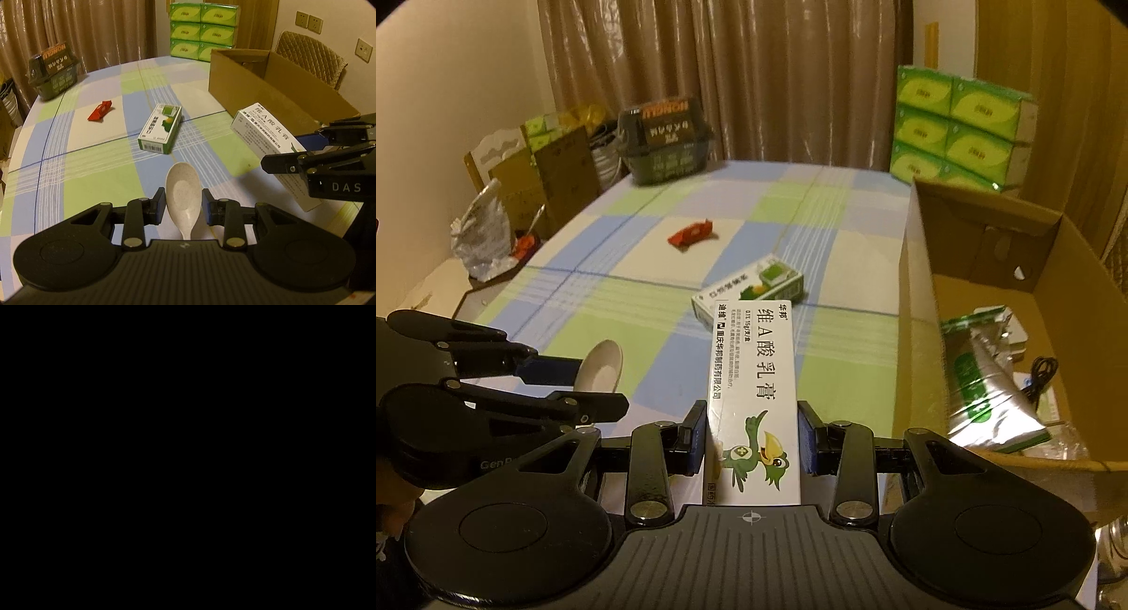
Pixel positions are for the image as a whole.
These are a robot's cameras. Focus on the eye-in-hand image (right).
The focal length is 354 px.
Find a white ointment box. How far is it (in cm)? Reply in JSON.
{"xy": [752, 389], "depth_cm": 13.5}
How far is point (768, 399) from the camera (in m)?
0.133
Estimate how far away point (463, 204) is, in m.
1.214
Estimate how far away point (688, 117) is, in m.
0.613
